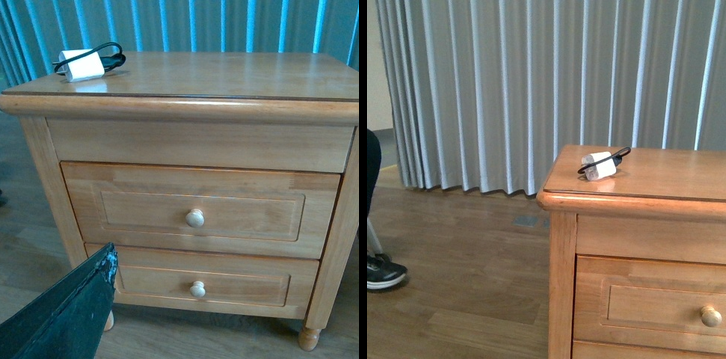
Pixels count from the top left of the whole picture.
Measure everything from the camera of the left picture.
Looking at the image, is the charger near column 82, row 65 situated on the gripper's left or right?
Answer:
Left.
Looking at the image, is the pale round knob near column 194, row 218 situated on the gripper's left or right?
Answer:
Left.
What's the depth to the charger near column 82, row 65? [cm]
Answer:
39 cm.
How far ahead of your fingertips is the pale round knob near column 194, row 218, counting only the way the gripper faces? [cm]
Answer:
25 cm.
